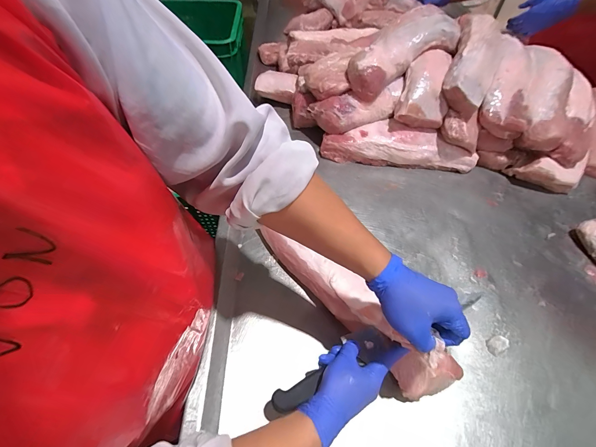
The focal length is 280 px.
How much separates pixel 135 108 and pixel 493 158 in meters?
0.928

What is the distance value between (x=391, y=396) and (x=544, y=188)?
73.4 cm

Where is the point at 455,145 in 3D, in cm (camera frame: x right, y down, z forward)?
(43.1, -21.2, 77.3)

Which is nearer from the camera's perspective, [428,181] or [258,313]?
[258,313]

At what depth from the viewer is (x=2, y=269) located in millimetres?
149

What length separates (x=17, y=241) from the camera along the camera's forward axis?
153 millimetres

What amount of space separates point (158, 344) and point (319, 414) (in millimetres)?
205

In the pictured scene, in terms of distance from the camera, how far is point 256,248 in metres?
0.607

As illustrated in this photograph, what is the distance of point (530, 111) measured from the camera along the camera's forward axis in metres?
0.747

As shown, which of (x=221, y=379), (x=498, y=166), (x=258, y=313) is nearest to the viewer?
(x=221, y=379)

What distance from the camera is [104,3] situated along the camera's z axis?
192 mm

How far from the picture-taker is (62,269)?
181 millimetres

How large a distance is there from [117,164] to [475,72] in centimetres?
93.9

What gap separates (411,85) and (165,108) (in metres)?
0.687

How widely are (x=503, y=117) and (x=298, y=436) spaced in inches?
33.13

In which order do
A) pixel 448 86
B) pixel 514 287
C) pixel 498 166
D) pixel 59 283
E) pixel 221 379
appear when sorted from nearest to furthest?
pixel 59 283 → pixel 221 379 → pixel 514 287 → pixel 448 86 → pixel 498 166

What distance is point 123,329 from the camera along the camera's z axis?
224mm

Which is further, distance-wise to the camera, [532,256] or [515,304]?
[532,256]

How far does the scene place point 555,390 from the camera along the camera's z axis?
0.466 meters

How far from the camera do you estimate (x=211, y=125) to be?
0.273 metres

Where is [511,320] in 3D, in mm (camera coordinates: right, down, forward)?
(410, 185, 542)

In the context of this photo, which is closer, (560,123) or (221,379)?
(221,379)

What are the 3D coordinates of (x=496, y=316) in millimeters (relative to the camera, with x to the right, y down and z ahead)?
(384, 179, 546)
